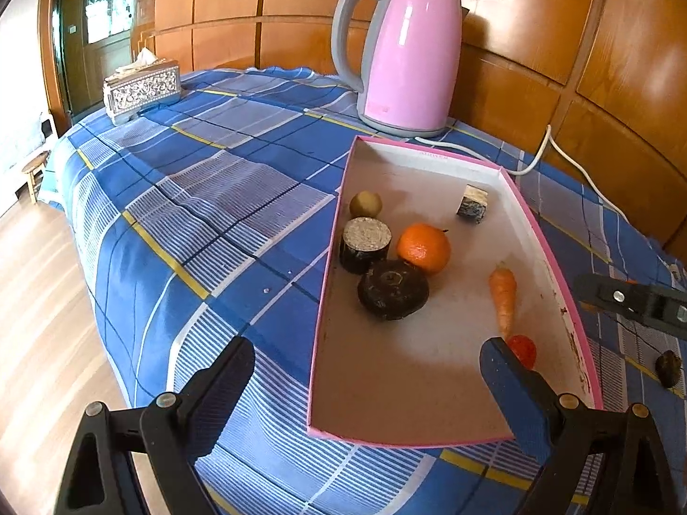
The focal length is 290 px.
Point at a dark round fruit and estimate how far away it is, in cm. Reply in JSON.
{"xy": [393, 287], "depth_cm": 17.6}
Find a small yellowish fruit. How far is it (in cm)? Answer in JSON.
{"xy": [366, 204], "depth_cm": 23.6}
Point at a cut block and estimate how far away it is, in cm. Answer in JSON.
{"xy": [472, 204], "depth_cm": 25.5}
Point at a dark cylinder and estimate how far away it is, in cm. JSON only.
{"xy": [364, 245], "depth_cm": 19.4}
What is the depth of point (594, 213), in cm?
37.2
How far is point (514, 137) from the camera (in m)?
0.476
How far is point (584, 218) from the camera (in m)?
0.356
